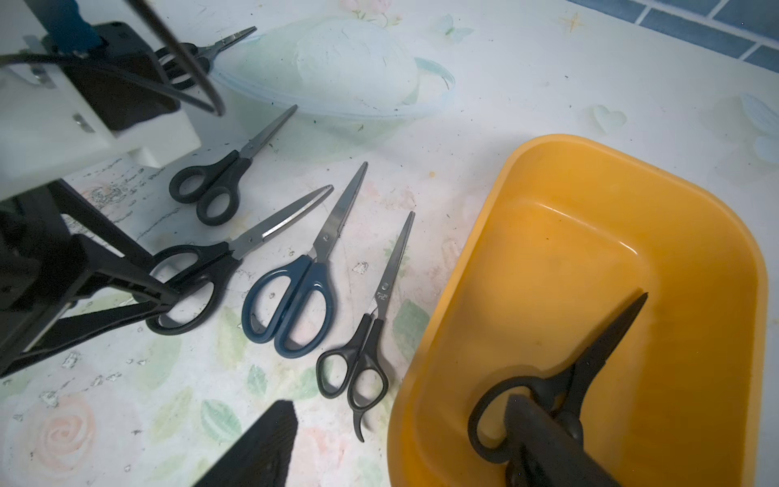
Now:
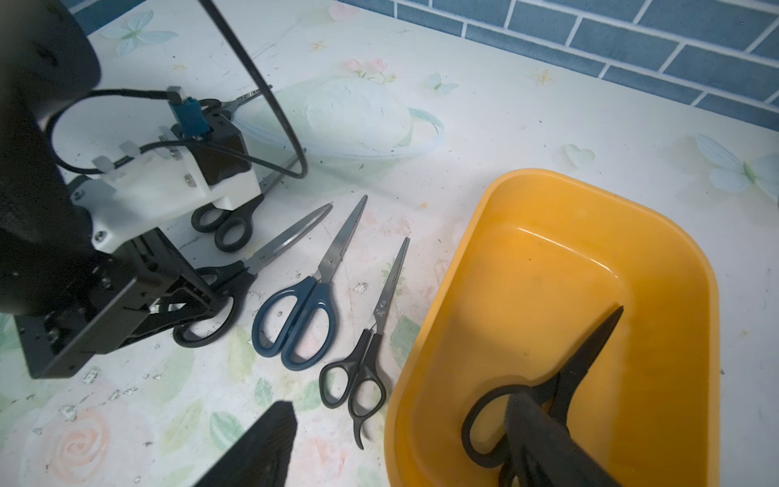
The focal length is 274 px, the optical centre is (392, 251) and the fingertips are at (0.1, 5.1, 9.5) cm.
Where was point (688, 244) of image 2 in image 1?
[734, 224]
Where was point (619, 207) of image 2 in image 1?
[657, 181]
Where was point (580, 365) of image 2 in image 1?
[597, 357]
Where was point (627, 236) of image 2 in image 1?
[662, 215]
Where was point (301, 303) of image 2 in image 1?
[295, 285]
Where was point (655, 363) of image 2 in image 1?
[680, 358]
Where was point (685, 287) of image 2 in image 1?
[725, 273]
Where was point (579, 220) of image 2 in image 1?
[609, 195]
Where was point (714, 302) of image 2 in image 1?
[762, 291]
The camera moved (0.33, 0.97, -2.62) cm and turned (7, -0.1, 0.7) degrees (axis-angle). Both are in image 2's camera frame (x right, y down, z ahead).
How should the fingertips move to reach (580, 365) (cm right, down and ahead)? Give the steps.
In image 1: (597, 357)
Lens distortion: small
Corrected for the turn = (597, 357) rotated by (-7, 0.1, -0.7) degrees = (611, 395)
Parallax in x = 611 - 580 = 31 px
Pixels from centre = 611 - 392 = 219 px
Depth = (focal length · move right - pixels from centre · move ahead) / parallax = (274 · 0.33 - 219 · (-2.62)) / 31 = (90.42 - (-573.78)) / 31 = 664.2 / 31 = 21.4 cm
Right of the camera ≈ 14.7 cm
Down from the camera ≈ 8.3 cm
Offset = (right, down, depth) - fingertips = (14.7, 8.3, 21.4) - (0.1, 5.1, 9.5) = (14.6, 3.2, 11.9) cm
If I closed now, would that point be between the fingertips? no
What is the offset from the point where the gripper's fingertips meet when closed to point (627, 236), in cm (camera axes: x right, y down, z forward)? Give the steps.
In image 1: (662, 215)
Lens distortion: small
Corrected for the turn = (662, 215) rotated by (-7, 0.1, -0.7) degrees = (660, 245)
Parallax in x = 660 - 627 = 33 px
Pixels from centre = 660 - 392 = 268 px
Depth = (focal length · move right - pixels from centre · move ahead) / parallax = (274 · 0.33 - 268 · (-2.62)) / 33 = (90.42 - (-702.16)) / 33 = 792.58 / 33 = 24.0 cm
Right of the camera = (x - centre x) · depth / focal length = (627 - 392) · 24.0 / 274 = 20.6 cm
Down from the camera = (y - centre y) · depth / focal length = (236 - 251) · 24.0 / 274 = -1.3 cm
Offset = (right, down, depth) - fingertips = (20.6, -1.3, 24.0) - (0.1, 5.1, 9.5) = (20.5, -6.4, 14.5) cm
If I closed now, would that point be between the fingertips? no
